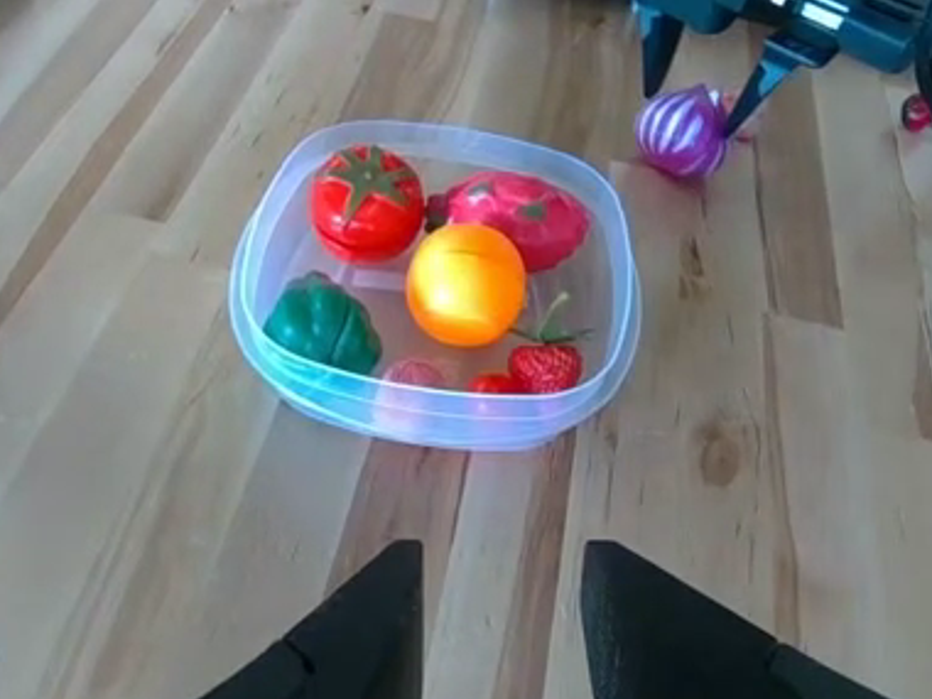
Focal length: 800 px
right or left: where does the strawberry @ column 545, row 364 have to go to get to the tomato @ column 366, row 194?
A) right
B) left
B
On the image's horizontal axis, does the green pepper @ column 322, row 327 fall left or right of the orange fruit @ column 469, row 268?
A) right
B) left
B
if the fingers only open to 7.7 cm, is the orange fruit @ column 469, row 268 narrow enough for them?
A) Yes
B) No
A
